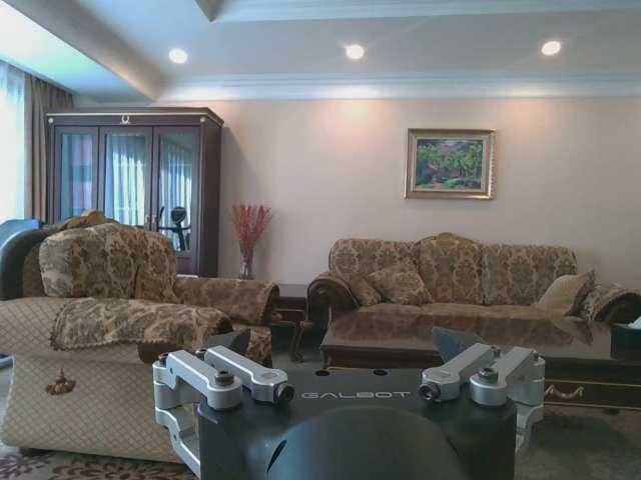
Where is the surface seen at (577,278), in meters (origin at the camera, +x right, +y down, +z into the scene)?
(1.798, 0.224, 2.748)

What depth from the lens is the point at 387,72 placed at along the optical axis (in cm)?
347.4

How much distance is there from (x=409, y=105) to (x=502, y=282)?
1727mm

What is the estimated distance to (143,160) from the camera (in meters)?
3.370

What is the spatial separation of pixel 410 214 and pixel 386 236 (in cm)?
28.9

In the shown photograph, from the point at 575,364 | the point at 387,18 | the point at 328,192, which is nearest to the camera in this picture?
the point at 575,364

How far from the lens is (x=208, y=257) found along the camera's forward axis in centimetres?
350.7

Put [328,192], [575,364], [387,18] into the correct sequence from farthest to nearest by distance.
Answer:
[328,192], [387,18], [575,364]

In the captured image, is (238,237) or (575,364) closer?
(575,364)

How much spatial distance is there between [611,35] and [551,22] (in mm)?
529

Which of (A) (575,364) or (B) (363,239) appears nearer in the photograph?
(A) (575,364)

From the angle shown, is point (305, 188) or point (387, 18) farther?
point (305, 188)

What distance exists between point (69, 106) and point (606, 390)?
4598 mm

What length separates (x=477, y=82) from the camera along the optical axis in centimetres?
343.9

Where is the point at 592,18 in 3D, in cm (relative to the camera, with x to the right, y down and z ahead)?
(176.6, -149.1, 254.4)

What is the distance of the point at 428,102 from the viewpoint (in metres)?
3.499

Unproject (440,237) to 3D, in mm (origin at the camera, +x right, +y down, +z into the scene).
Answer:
(1008, -77, 3349)

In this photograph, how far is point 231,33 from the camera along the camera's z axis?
2.875 m

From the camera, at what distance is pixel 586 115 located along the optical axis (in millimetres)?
3348

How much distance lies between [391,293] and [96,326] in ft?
6.815

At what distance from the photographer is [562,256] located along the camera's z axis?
3.099 meters

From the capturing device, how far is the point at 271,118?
11.961 ft

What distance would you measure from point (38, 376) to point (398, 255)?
248.2 cm
